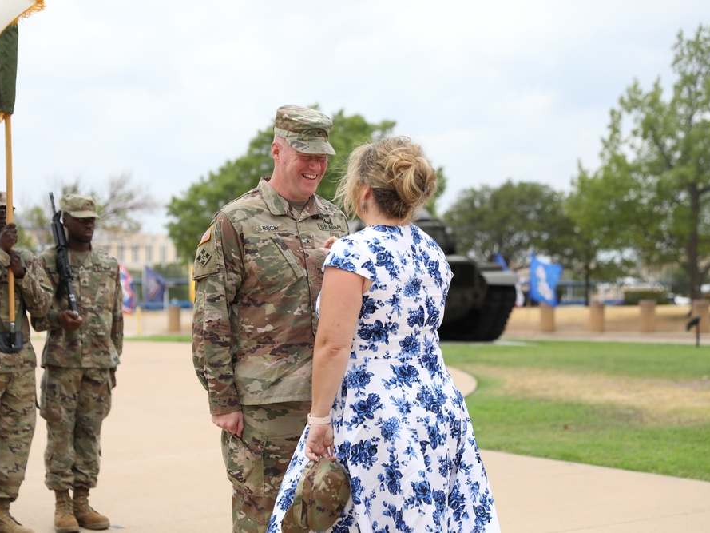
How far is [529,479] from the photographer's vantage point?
671 centimetres

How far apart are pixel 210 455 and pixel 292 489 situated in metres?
4.68

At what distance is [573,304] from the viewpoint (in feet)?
207

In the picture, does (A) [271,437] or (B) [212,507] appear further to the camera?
(B) [212,507]

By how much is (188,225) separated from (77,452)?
33524 mm

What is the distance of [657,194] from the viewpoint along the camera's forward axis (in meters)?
30.8

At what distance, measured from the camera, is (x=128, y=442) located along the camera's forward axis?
8388 mm

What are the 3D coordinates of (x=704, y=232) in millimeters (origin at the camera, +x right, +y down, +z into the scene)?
(11698, -1125, 32402)

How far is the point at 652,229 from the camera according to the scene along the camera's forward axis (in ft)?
104

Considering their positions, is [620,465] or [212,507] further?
[620,465]

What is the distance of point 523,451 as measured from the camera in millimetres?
7811

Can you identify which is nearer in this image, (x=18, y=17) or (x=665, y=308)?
(x=18, y=17)

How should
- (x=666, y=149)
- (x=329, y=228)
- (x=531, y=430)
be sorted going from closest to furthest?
(x=329, y=228) → (x=531, y=430) → (x=666, y=149)

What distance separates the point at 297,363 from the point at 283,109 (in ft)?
3.31

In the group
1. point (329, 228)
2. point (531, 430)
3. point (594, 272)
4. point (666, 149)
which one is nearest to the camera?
point (329, 228)

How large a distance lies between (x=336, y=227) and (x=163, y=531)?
2.38m

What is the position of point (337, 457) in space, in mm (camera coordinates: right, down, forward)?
(-58, 629, 3165)

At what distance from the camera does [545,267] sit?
27963 mm

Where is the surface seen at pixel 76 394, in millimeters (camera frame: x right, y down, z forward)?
(-1642, 753, 5628)

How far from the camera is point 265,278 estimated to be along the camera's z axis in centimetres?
376

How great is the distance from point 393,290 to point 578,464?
181 inches

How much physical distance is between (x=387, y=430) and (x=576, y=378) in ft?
34.9

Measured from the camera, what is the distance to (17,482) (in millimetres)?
5226
